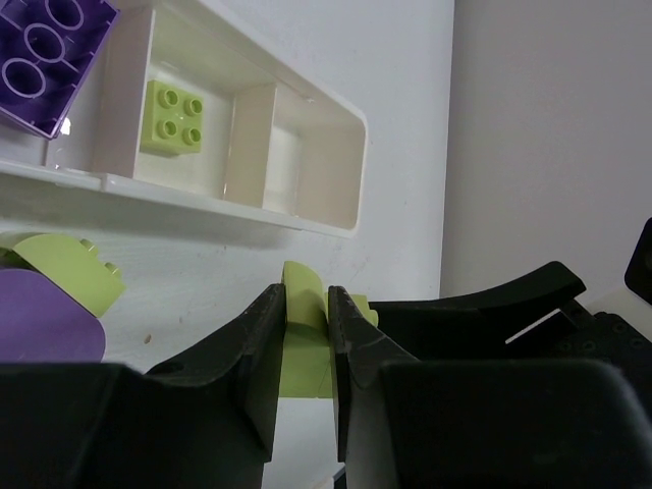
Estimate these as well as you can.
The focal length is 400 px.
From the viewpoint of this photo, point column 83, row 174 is 14.5cm away.
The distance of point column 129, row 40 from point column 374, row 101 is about 31.0cm.
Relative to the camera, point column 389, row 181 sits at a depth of 50.0cm.
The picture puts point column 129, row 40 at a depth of 18.7cm.
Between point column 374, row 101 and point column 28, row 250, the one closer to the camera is point column 28, row 250.
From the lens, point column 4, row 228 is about 17.3cm away.
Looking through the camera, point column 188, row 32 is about 19.9cm away.
